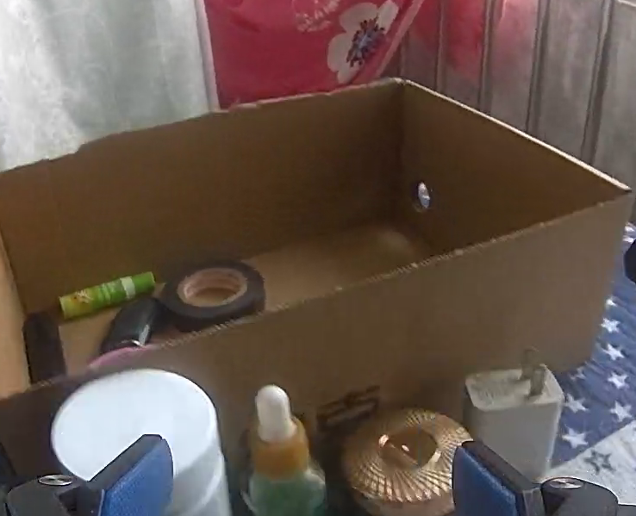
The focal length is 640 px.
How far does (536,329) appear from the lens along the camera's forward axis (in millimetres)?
300

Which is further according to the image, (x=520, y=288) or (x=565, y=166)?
(x=565, y=166)

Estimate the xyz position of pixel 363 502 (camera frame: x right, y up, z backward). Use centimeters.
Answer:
(1.7, -9.2, -23.0)

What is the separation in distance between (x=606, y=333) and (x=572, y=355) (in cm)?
5.0

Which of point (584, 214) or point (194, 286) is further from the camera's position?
point (194, 286)

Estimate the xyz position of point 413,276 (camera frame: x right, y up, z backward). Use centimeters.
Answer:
(3.5, -0.7, -23.8)

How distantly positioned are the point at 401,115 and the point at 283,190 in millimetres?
101

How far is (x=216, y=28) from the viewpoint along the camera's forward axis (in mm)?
1443

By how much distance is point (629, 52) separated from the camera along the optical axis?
3.461ft

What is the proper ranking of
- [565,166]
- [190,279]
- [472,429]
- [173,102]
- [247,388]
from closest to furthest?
[247,388]
[472,429]
[565,166]
[190,279]
[173,102]

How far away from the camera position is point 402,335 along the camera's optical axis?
25.3 cm

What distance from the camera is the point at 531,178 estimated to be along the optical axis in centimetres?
35.3

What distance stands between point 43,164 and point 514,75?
1.172m

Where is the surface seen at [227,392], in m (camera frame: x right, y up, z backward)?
(-0.032, -0.047, -0.223)

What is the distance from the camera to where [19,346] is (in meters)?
0.314

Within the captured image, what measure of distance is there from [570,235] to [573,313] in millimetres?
55

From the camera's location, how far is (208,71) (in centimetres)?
130.8

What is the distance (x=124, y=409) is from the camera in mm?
180

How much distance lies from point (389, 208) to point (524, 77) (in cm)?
95.3

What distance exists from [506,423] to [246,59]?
1.347 metres

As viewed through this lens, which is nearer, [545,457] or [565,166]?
[545,457]

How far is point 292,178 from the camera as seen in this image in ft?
1.445

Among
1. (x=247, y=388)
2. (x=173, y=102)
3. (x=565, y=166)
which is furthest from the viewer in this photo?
(x=173, y=102)
